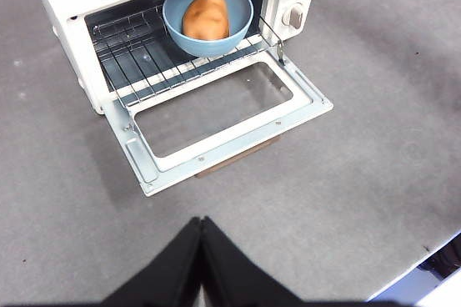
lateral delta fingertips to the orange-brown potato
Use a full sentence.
The side-to-side move that centers the gripper on the orange-brown potato is 7 mm right.
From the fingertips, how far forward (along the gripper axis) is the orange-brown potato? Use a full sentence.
Moving straight along its axis, the tool tip reaches the level of the orange-brown potato after 441 mm.
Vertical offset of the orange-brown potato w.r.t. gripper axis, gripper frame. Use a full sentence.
According to the wrist camera, the orange-brown potato sits relative to the claw's center line at 57 mm up.
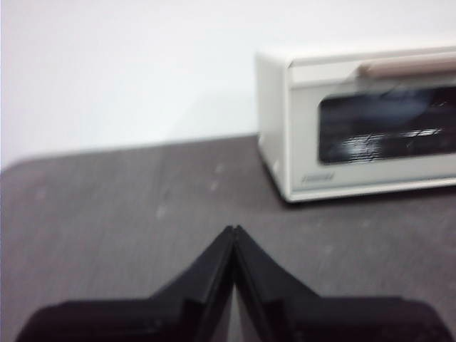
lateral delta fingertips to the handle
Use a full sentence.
The side-to-side move that centers the gripper on the handle is 217 mm right.
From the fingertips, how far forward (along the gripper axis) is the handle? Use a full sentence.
Moving straight along its axis, the tool tip reaches the level of the handle after 251 mm.
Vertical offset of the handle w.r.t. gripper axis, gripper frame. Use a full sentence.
According to the wrist camera, the handle sits relative to the claw's center line at 57 mm up.
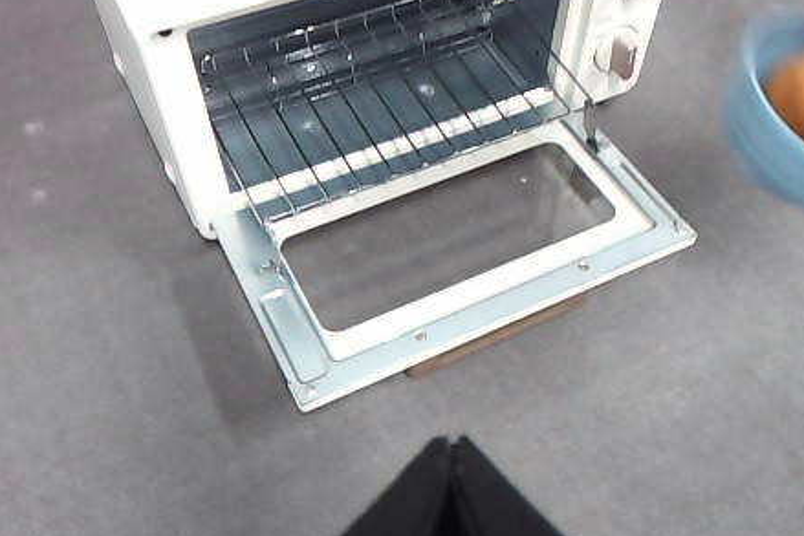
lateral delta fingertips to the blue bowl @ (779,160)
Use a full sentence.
The side-to-side move that centers the gripper on the blue bowl is 172 mm right.
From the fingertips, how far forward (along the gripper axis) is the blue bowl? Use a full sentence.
Moving straight along its axis, the tool tip reaches the level of the blue bowl after 332 mm.
